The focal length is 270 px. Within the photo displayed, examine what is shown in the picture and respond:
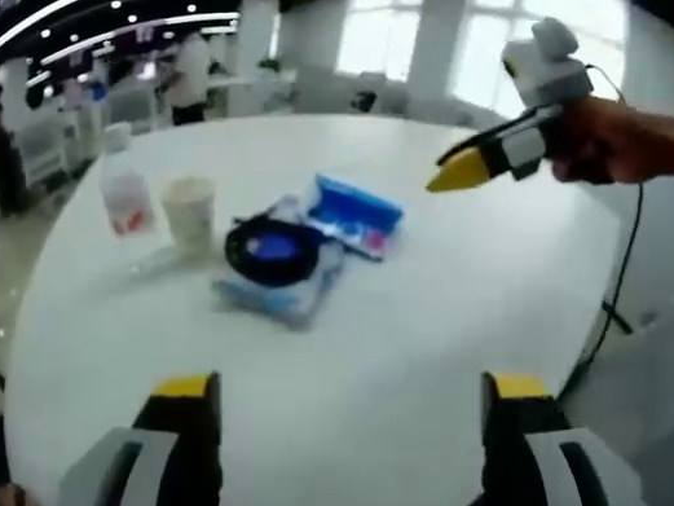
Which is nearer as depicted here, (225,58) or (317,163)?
(317,163)

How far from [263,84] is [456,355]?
3.185 metres

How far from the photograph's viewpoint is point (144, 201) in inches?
9.27

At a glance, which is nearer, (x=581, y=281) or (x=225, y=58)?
(x=581, y=281)

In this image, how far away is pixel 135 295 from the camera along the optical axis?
0.815ft

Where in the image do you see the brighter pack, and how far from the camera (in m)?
(356, 215), 0.366 m

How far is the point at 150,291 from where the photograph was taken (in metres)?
0.257

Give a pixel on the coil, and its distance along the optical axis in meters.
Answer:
(272, 246), 0.328 meters

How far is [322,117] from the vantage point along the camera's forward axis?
1.066 meters

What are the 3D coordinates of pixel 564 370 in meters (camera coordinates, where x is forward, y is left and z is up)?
(0.227, -0.278, -0.141)

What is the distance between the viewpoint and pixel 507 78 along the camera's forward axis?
1.820 metres

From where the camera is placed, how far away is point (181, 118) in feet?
6.893

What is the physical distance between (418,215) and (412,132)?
30.56 inches

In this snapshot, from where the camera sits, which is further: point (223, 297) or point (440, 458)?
point (223, 297)

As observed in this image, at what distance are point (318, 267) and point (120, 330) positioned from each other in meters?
0.238

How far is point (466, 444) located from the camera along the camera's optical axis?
6.71 inches

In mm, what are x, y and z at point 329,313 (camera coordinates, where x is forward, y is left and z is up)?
(274, 8, -61)

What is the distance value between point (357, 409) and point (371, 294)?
13.6 cm

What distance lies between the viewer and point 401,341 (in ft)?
0.839
